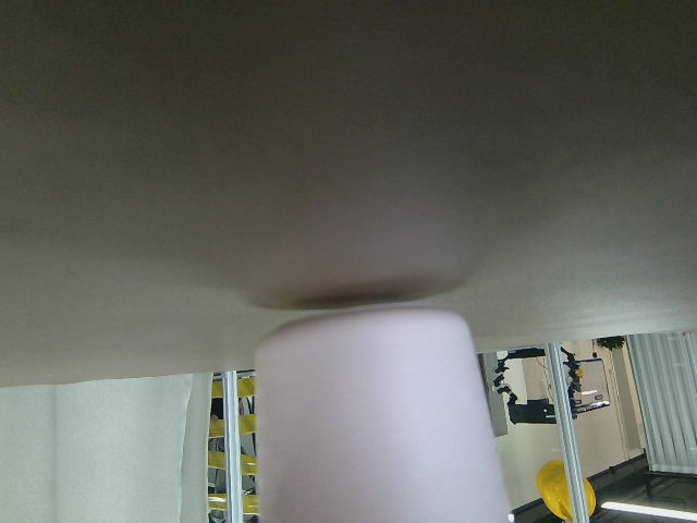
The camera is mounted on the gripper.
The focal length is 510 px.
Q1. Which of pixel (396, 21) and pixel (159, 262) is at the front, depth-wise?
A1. For pixel (396, 21) versus pixel (159, 262), closer to the camera is pixel (396, 21).

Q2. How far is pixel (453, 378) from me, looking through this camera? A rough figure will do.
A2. Pixel (453, 378) lies at roughly 4 inches from the camera.

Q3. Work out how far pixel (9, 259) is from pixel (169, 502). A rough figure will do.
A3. As the crow flies, pixel (9, 259) to pixel (169, 502) is 55 inches.

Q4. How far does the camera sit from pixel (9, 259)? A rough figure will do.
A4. From the viewpoint of this photo, pixel (9, 259) is 3 inches away.

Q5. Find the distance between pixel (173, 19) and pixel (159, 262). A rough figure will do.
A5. Pixel (173, 19) and pixel (159, 262) are 2 inches apart.

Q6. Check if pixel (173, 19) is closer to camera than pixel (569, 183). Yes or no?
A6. yes

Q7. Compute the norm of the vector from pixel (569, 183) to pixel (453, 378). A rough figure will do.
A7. The actual distance between pixel (569, 183) and pixel (453, 378) is close to 2 inches.

